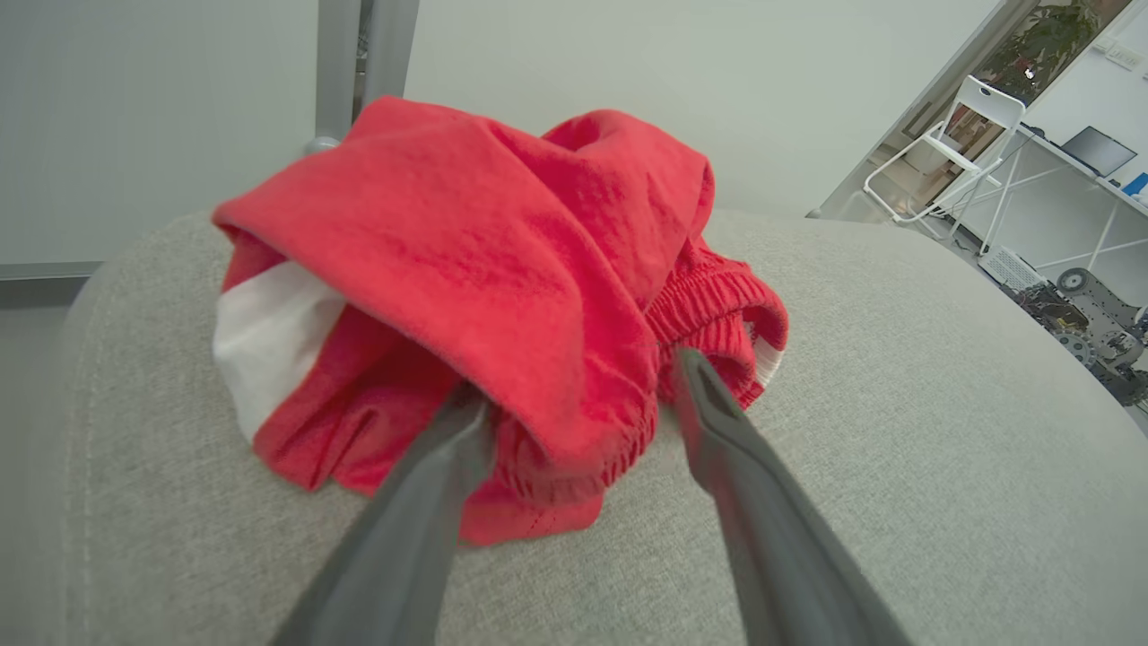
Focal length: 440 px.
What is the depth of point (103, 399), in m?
0.138
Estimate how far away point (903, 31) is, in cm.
69.1
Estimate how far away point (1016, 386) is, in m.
0.390
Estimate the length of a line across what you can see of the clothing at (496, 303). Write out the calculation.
Real size ≈ 16.3 cm
Edges: (263, 459), (707, 163)
Size in the image = √((707 − 263)² + (459 − 163)²) = 534 px
